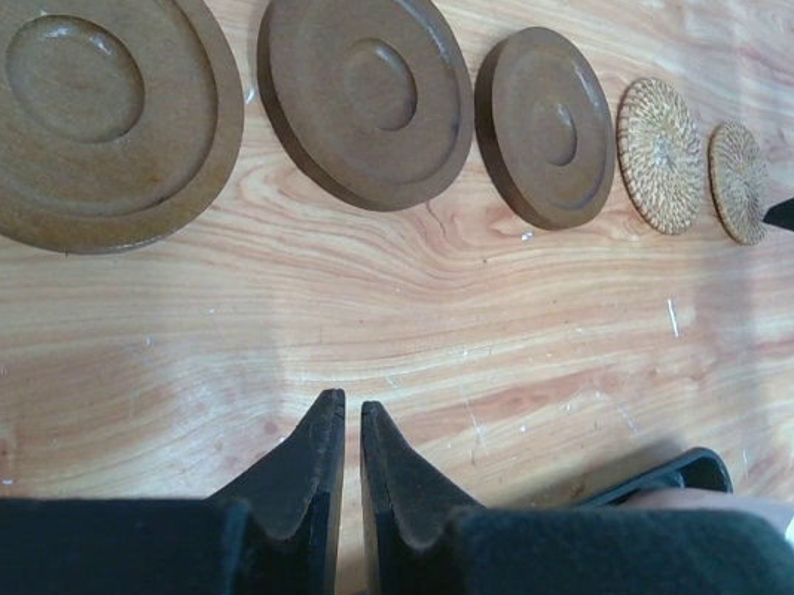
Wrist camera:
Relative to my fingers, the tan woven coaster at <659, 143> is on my right.
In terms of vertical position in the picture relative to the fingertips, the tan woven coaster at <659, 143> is further up.
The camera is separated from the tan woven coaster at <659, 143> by 39.0 cm.
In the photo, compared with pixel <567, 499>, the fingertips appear higher.
